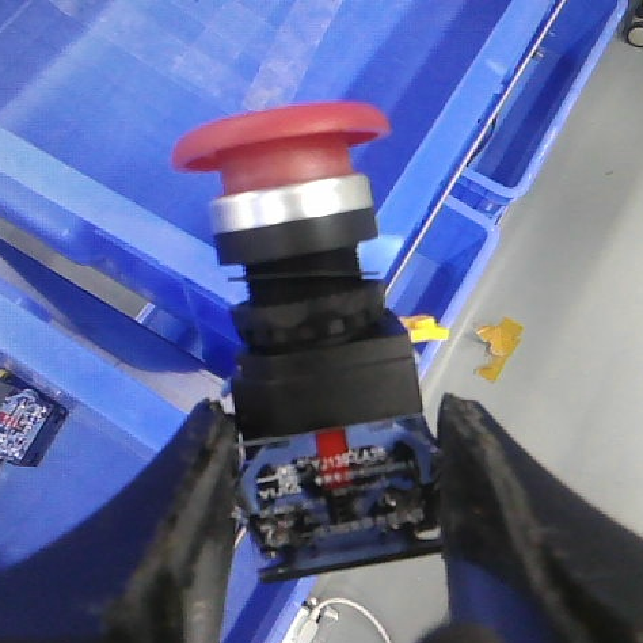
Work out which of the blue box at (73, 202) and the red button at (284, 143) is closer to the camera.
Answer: the red button
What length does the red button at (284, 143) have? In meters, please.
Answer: approximately 0.040 m
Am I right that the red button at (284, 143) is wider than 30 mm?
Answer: nope
